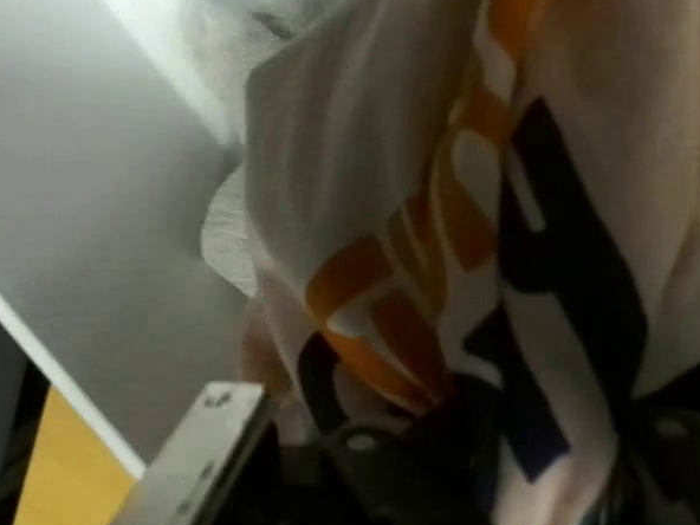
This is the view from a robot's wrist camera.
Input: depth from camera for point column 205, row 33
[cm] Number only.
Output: 35.4
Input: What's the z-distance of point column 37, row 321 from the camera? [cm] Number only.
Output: 27.9
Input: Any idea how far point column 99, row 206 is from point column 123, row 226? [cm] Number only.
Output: 1.1
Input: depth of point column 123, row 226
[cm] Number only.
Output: 32.6
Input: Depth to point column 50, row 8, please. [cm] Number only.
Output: 36.1
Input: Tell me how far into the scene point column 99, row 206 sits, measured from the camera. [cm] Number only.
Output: 32.4
